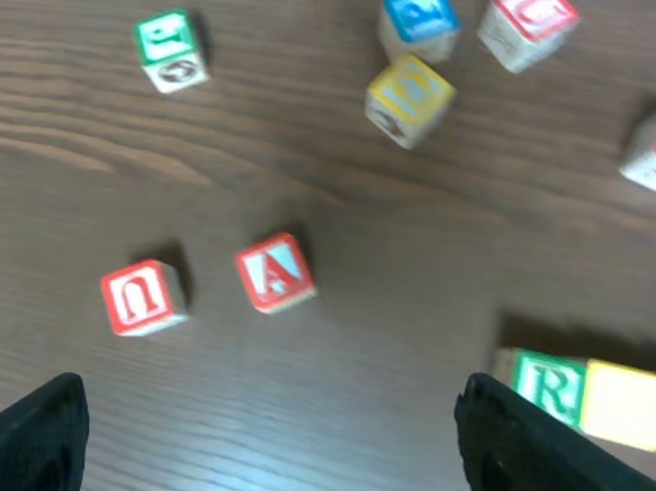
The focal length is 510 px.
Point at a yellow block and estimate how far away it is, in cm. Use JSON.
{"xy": [625, 390], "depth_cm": 21.5}
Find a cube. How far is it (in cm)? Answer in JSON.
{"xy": [165, 33], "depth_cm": 28.1}
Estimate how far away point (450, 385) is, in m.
0.252
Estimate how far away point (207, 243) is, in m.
0.284
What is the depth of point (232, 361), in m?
0.268
